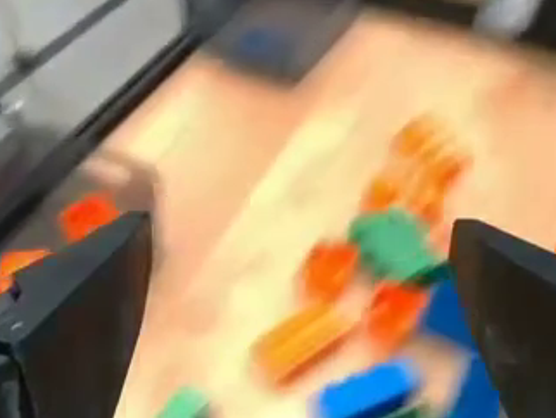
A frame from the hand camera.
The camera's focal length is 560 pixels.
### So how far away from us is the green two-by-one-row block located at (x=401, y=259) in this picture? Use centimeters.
41.1 cm

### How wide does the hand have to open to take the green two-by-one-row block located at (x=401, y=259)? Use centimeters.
5.3 cm

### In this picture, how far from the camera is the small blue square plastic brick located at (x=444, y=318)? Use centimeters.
39.1 cm

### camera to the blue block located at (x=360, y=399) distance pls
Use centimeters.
34.3 cm

